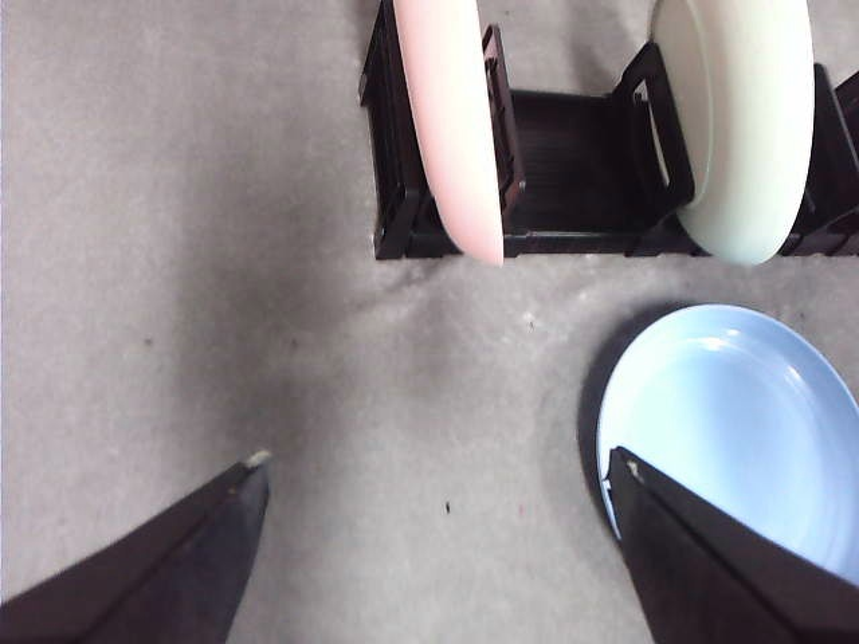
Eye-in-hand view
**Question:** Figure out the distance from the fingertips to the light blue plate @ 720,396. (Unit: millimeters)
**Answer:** 328 mm

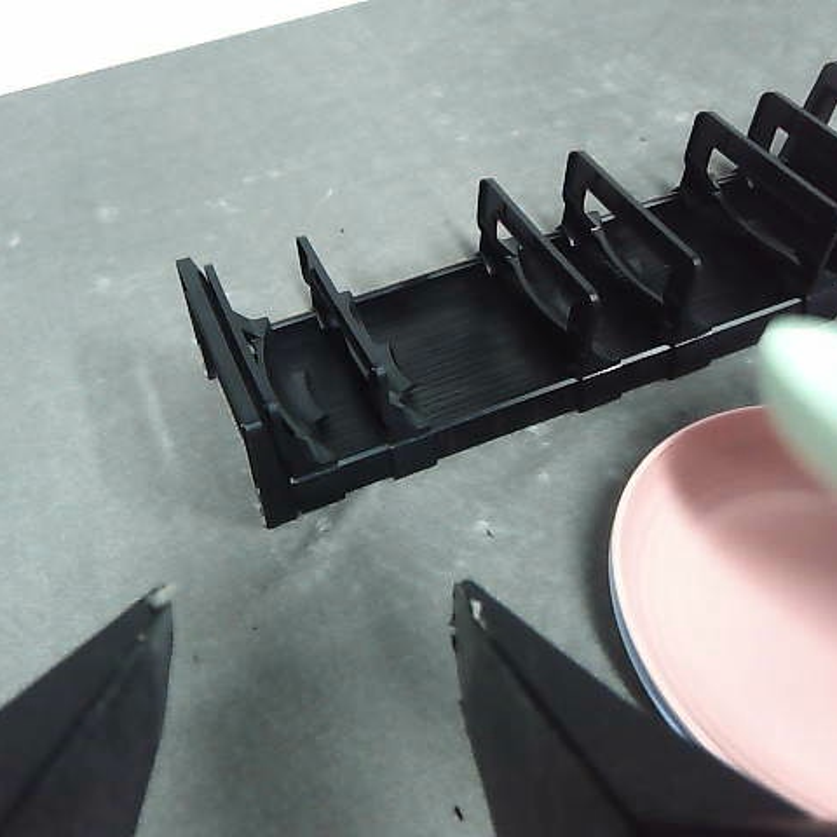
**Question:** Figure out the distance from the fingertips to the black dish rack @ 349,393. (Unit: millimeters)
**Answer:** 304 mm

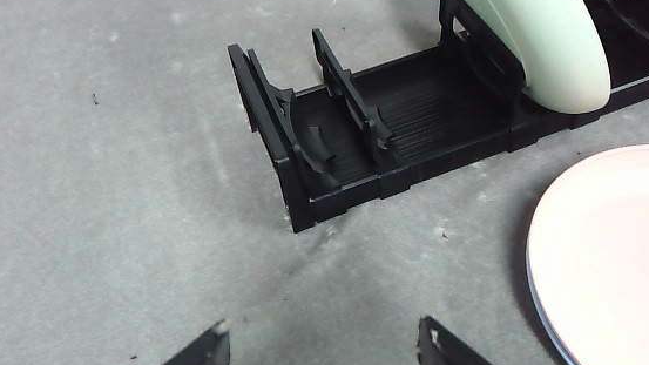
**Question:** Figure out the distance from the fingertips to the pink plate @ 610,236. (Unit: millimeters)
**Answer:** 292 mm

